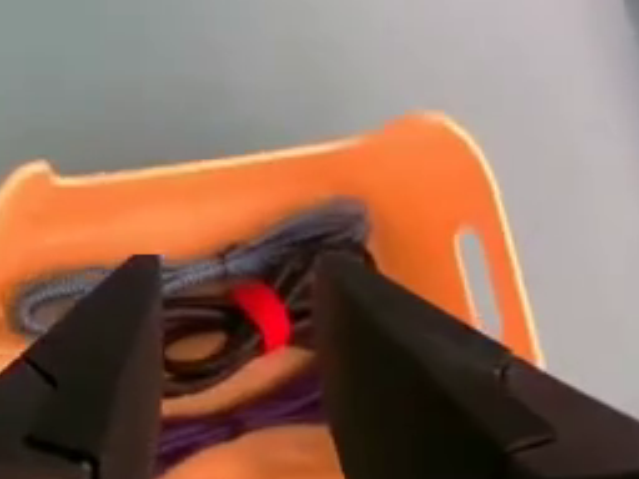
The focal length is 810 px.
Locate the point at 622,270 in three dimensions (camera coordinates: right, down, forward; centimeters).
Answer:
(16.3, 1.5, 48.3)

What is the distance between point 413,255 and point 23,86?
185 mm

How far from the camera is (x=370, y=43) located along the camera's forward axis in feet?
1.360

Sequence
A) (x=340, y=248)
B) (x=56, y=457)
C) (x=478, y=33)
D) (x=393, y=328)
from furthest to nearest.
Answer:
(x=478, y=33)
(x=340, y=248)
(x=393, y=328)
(x=56, y=457)

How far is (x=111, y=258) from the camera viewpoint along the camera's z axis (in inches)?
13.10

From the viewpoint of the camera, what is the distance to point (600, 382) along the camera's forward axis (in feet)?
1.516

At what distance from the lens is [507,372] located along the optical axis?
0.249 feet

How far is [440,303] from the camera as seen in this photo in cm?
36.9

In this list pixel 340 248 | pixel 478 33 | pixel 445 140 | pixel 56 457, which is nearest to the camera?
pixel 56 457

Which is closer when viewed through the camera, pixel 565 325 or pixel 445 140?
pixel 445 140

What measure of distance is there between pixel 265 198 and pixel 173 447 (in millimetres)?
113

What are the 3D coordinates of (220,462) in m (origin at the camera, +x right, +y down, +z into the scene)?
(-0.042, 0.093, 0.346)

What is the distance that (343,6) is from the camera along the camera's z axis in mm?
409

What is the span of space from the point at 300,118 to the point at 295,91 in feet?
0.045

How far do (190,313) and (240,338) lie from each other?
22 mm

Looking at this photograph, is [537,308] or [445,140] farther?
[537,308]

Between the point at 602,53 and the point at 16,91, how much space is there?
0.336 m

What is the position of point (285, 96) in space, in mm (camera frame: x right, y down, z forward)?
(-17, -69, 386)

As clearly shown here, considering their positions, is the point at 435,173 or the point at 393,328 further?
the point at 435,173

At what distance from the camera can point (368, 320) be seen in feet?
0.283

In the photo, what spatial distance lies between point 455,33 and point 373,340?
0.382 metres

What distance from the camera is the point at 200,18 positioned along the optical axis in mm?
369

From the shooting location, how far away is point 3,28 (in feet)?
1.053
